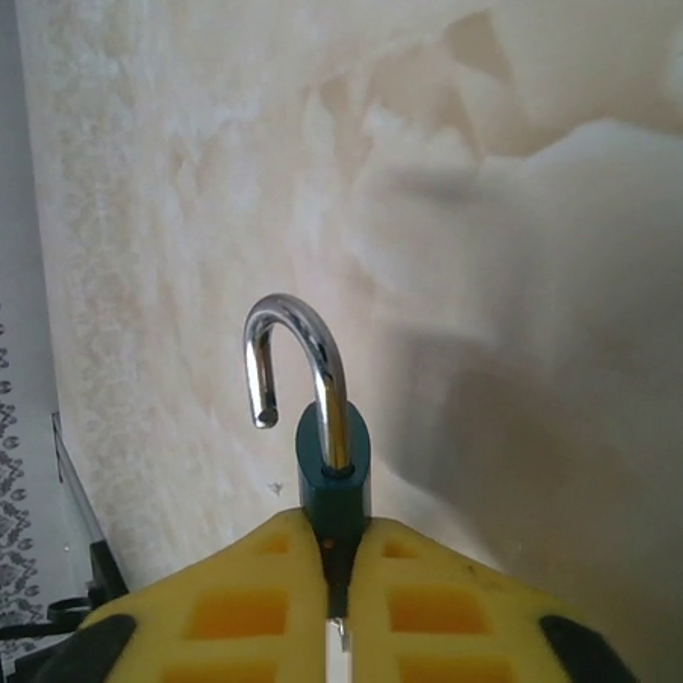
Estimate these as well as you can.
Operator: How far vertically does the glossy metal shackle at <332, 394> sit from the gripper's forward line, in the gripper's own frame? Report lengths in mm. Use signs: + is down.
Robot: -28
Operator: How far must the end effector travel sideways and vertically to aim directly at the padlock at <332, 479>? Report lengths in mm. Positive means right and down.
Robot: -1, -15
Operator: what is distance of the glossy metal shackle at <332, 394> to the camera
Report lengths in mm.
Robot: 83
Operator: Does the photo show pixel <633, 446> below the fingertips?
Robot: no
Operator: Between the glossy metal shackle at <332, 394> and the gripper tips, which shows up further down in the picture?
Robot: the gripper tips
